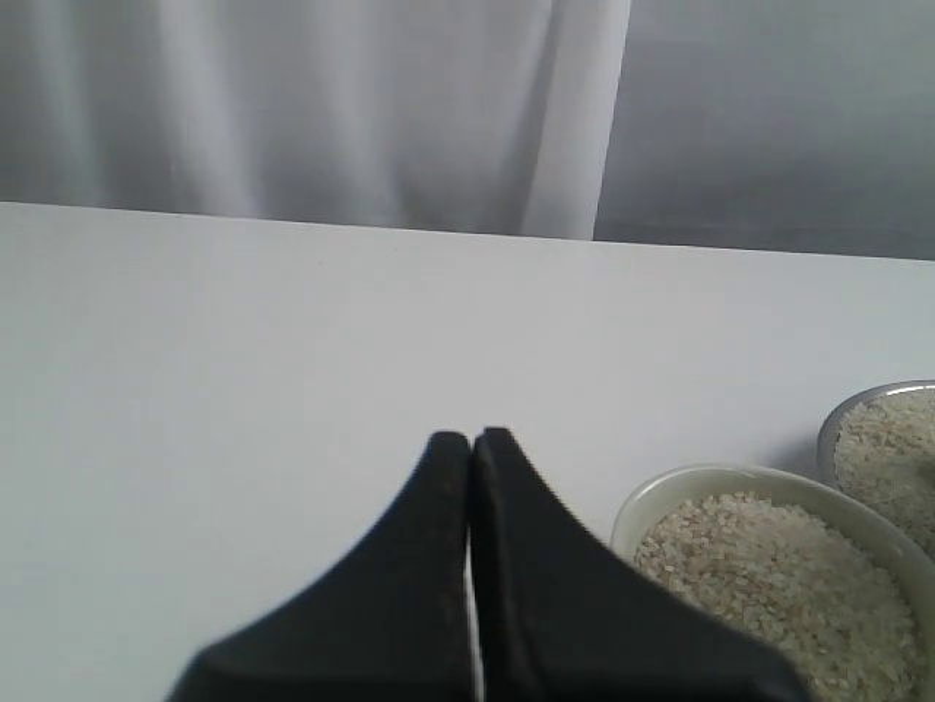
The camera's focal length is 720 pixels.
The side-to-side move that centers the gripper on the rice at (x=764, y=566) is 0.125 metres to the right.
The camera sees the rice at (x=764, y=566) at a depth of 0.306 metres.
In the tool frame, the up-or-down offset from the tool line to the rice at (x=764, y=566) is 0.134 metres down.
